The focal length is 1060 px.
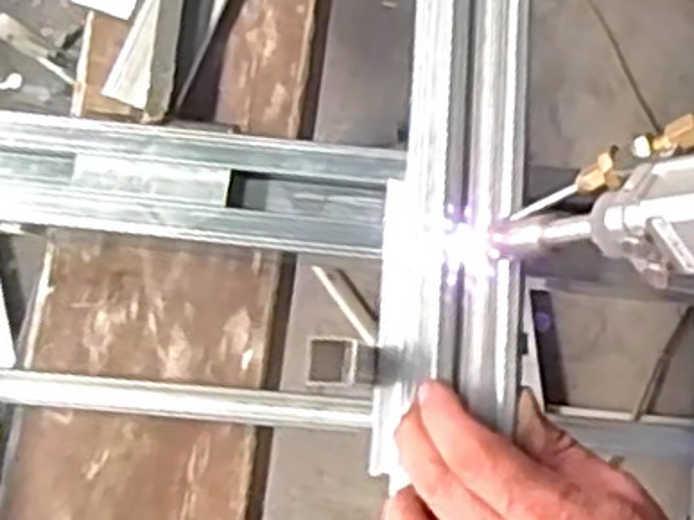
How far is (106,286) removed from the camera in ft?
2.211

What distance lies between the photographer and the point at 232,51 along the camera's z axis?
679 millimetres

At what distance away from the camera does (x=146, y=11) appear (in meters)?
0.673

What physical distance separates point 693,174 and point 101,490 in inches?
16.94

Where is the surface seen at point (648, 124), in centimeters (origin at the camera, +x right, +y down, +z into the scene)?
(37.6, -16.8, 128.2)

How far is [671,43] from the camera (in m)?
1.272

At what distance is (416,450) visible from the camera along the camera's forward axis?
475 mm

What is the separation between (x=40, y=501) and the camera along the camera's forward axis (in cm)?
66.7

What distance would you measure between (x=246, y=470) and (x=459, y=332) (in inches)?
8.50

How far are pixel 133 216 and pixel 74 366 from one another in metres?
0.143

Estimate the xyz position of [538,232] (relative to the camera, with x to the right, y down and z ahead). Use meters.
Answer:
(0.082, -0.012, 0.448)

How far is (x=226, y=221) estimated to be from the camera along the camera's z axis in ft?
1.856

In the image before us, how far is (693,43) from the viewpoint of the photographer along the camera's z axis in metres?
1.264

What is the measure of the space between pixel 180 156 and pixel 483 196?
170mm

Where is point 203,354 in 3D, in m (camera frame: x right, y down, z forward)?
(-0.084, 0.055, 0.661)

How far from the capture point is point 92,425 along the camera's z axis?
0.666 metres
